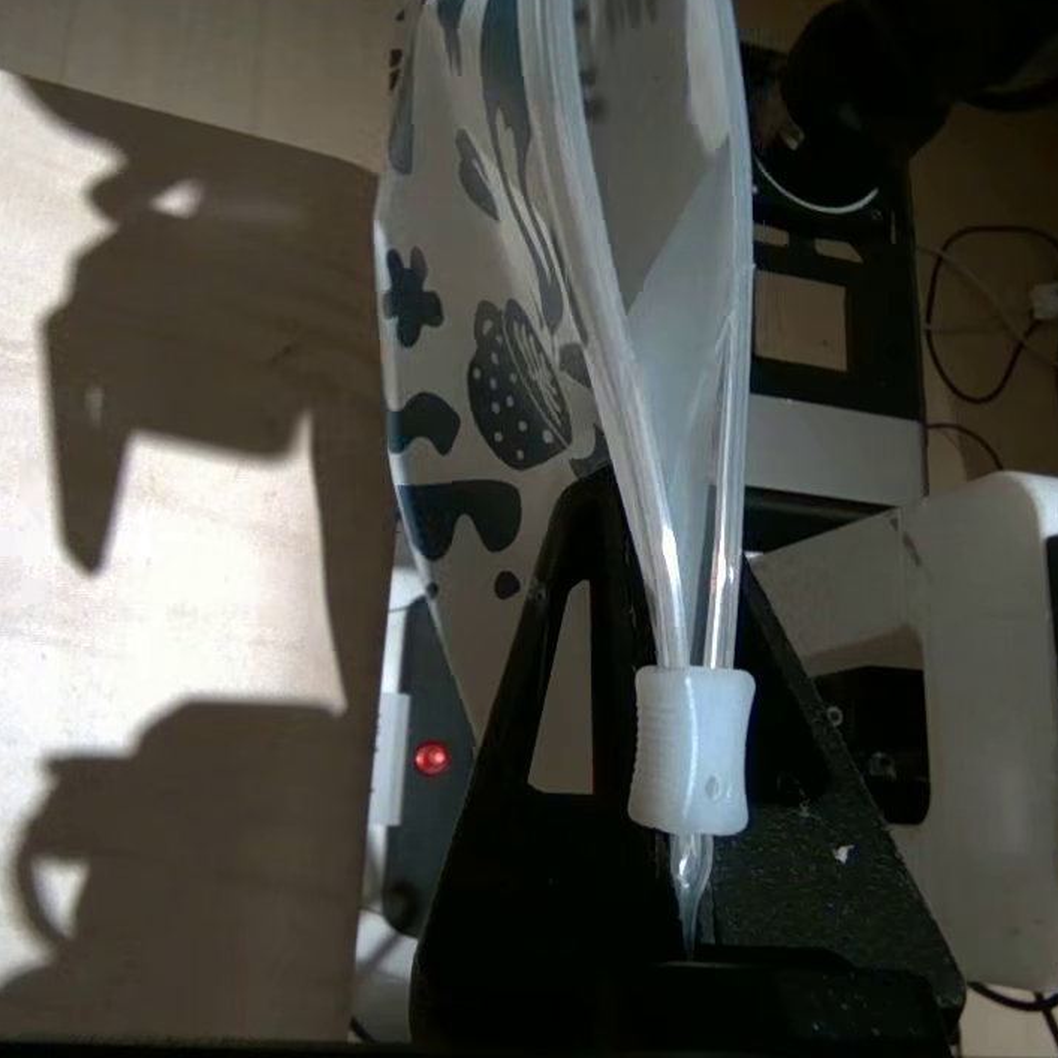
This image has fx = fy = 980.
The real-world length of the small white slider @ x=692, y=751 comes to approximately 0.012 meters.
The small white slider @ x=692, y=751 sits 0.069 meters from the camera.
